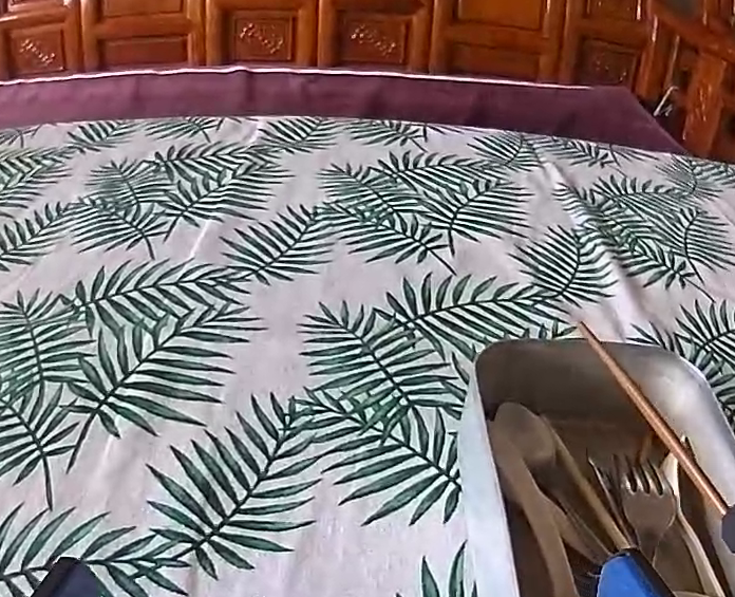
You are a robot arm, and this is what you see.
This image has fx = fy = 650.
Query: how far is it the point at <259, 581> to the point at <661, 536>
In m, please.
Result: Around 0.177 m
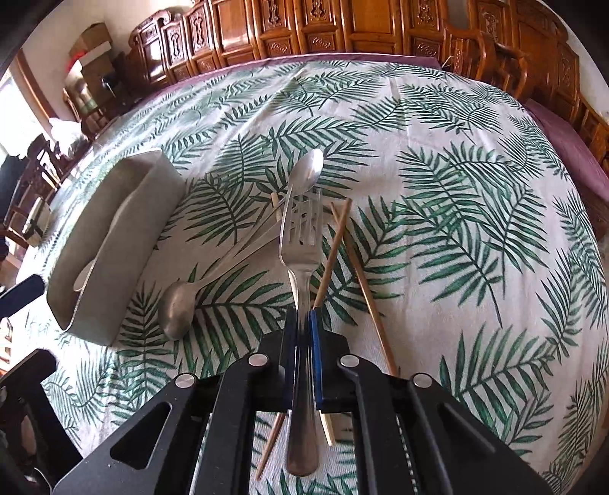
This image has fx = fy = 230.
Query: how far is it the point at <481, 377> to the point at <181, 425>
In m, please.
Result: Around 0.164 m
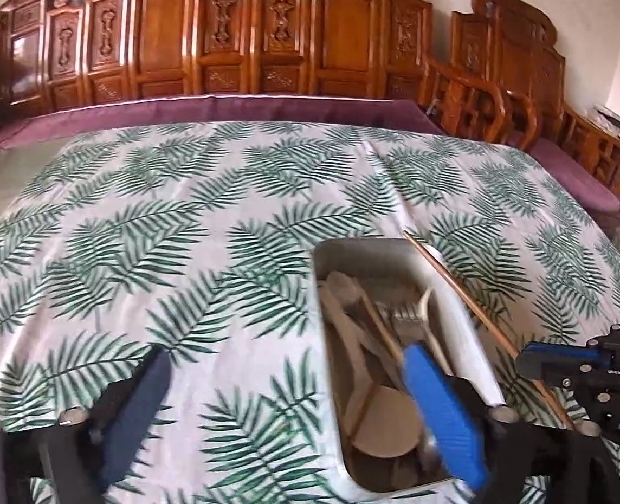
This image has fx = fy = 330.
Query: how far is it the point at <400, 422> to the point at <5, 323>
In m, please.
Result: Around 0.382 m
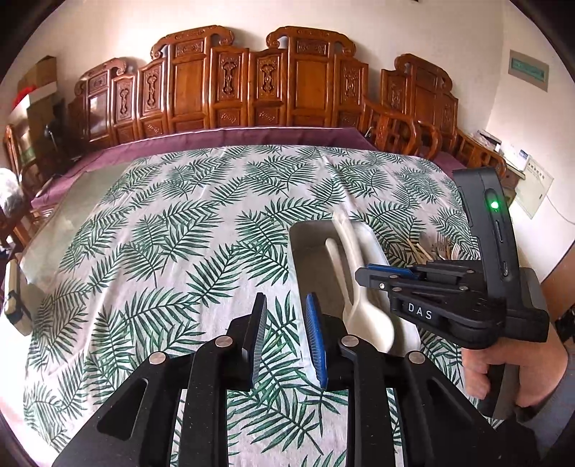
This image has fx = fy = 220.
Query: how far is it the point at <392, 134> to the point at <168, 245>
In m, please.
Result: Around 1.011 m
